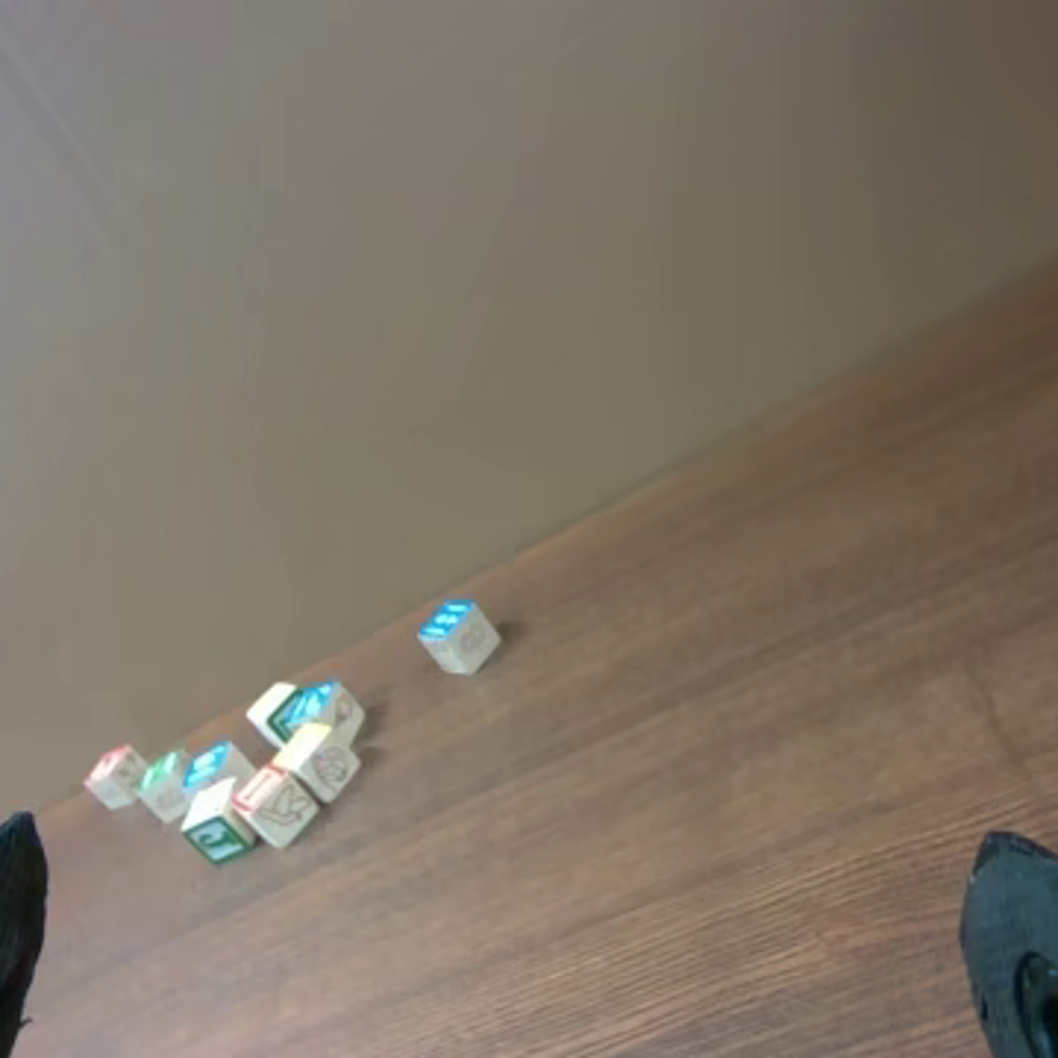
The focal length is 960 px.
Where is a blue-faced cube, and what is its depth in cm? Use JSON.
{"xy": [459, 636], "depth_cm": 54.0}
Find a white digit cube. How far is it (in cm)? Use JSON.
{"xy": [113, 780], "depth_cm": 66.6}
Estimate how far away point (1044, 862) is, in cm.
8.3
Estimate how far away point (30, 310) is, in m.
0.59
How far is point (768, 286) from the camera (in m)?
0.58
